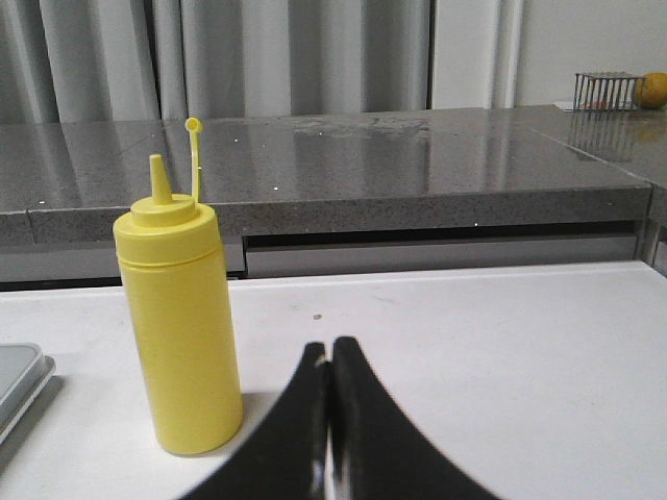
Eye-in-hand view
With depth measured from the camera, does `depth(the orange fruit at <649, 96>) > depth(the bottle at <170, 254>)` hold?
yes
Pushed sideways the long way to the frame's border, which border does the orange fruit at <649, 96> hit, right or left?
left
In a horizontally flipped copy of this photo, is the orange fruit at <649, 96> to the right or left of the bottle at <170, 254>?
left
Looking from the bottom of the picture upward, is the bottle at <170, 254> seen earlier than the orange fruit at <649, 96>?
yes
